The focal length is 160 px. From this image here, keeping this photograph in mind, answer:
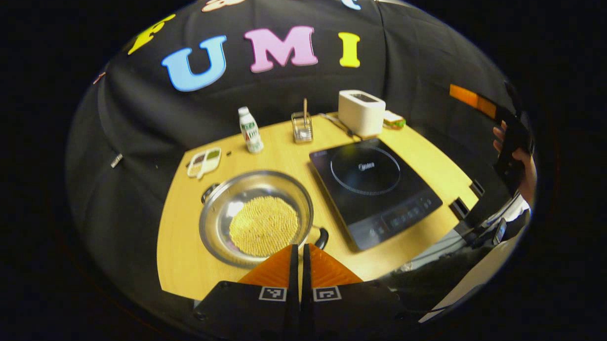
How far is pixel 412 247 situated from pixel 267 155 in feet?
1.90

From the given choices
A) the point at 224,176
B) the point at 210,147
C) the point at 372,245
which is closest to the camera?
the point at 372,245

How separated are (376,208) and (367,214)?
2.6 cm

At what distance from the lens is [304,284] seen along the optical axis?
2.83 inches

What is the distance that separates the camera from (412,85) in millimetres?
697

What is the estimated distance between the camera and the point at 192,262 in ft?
0.90

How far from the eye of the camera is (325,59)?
0.65 m

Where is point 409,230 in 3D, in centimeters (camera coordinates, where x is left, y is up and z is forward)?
(-25.2, -16.0, 28.8)

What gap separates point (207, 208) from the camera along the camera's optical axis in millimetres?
310

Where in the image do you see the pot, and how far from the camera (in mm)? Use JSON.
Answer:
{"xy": [257, 216], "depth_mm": 364}

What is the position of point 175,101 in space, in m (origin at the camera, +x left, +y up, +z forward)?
(0.645, 0.400, 0.525)

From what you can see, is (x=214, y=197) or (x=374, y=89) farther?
(x=374, y=89)

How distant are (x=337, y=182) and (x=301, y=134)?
1.030 feet

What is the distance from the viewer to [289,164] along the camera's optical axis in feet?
1.77

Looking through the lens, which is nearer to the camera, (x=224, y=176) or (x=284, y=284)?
(x=284, y=284)

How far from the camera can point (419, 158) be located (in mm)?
457

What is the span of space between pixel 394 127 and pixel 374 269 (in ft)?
2.07

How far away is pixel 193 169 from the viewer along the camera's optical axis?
0.55 m
